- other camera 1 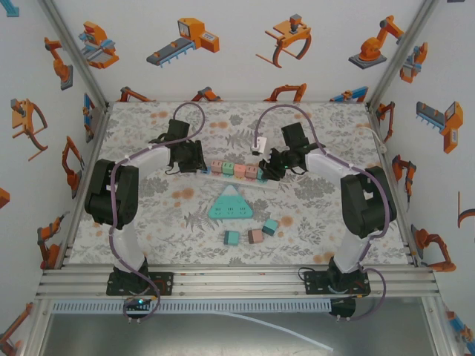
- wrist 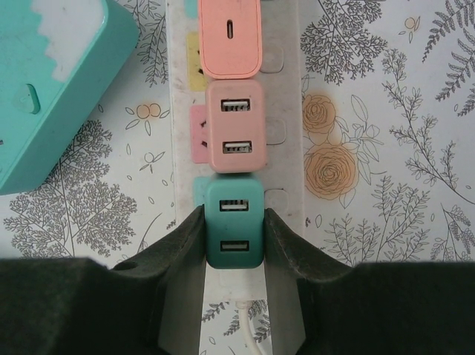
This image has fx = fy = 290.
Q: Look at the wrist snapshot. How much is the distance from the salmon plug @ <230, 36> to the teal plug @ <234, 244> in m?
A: ~0.091 meters
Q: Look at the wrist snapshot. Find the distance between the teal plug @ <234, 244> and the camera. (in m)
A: ~0.130 meters
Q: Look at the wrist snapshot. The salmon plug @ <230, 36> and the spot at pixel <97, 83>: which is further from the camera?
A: the spot at pixel <97, 83>
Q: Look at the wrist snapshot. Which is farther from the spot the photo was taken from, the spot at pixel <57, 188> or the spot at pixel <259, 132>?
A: the spot at pixel <57, 188>
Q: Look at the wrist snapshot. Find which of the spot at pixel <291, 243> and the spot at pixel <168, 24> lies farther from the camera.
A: the spot at pixel <168, 24>
